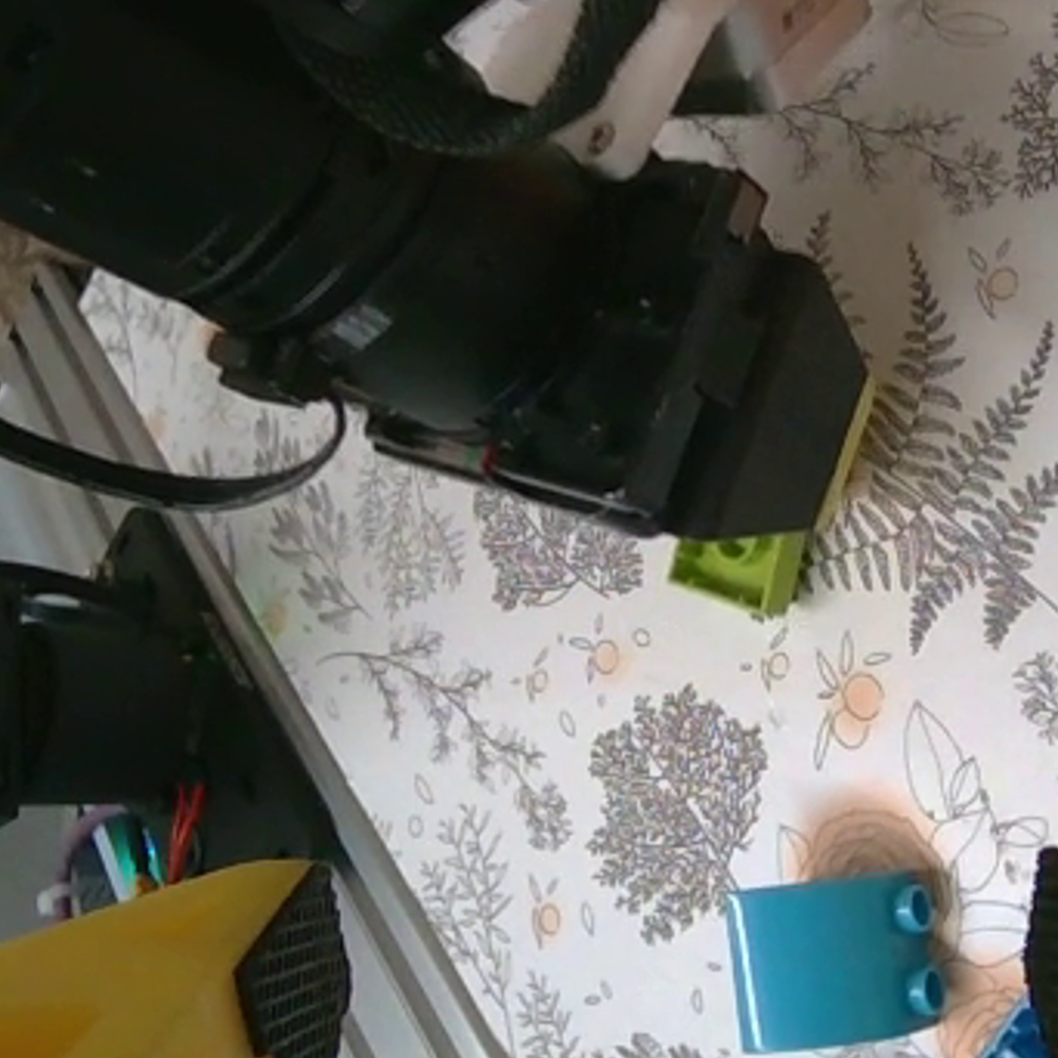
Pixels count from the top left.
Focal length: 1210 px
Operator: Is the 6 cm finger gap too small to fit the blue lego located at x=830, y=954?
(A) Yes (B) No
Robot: B
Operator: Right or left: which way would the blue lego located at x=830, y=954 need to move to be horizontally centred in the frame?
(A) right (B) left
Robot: B
